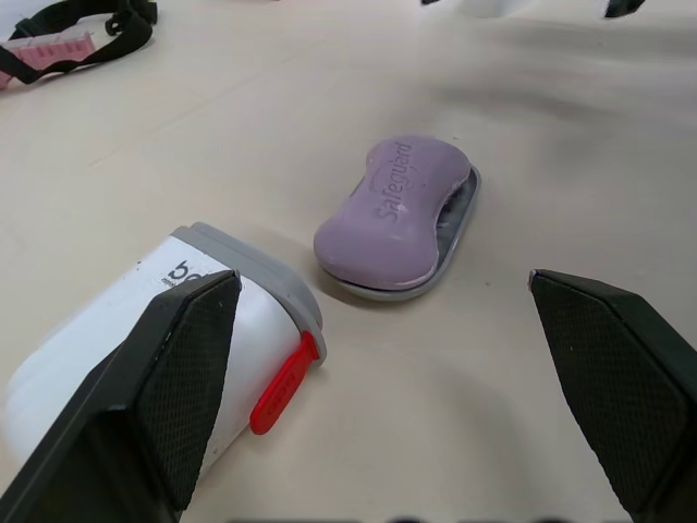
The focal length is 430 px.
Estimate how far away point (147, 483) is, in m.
0.063
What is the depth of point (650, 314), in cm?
7.2
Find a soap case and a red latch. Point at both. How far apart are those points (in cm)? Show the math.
Soap case: at (454, 220), depth: about 18.3 cm
Red latch: at (277, 382), depth: about 12.5 cm
Gap in the image plane: about 8.5 cm
Depth gap = 18.3 - 12.5 = 5.8 cm
Straight-line distance = sqrt(gap in the image plane^2 + depth gap^2) = sqrt(8.5^2 + 5.8^2) = 10.3 cm
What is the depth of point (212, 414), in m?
0.083
